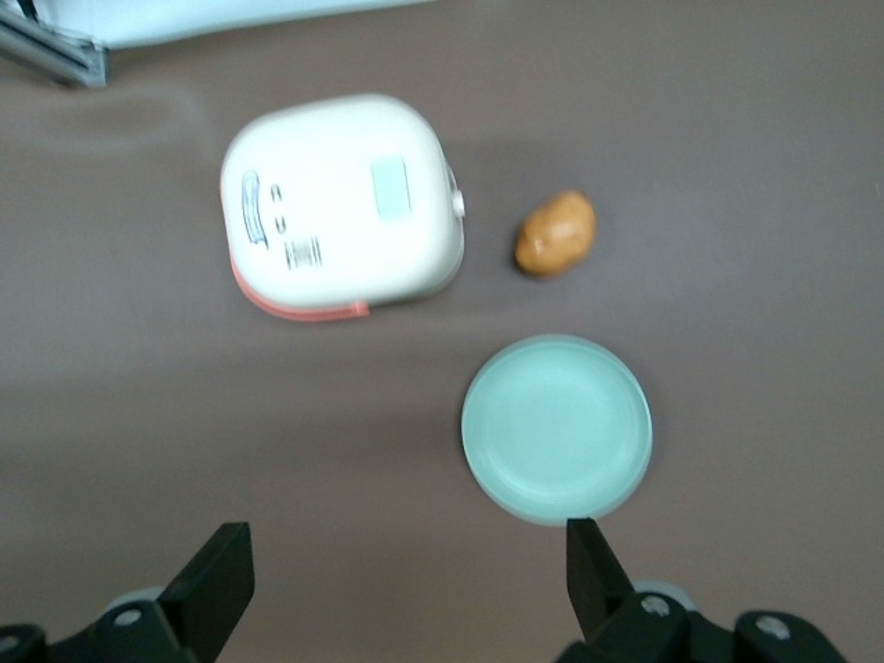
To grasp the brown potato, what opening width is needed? 9.0 cm
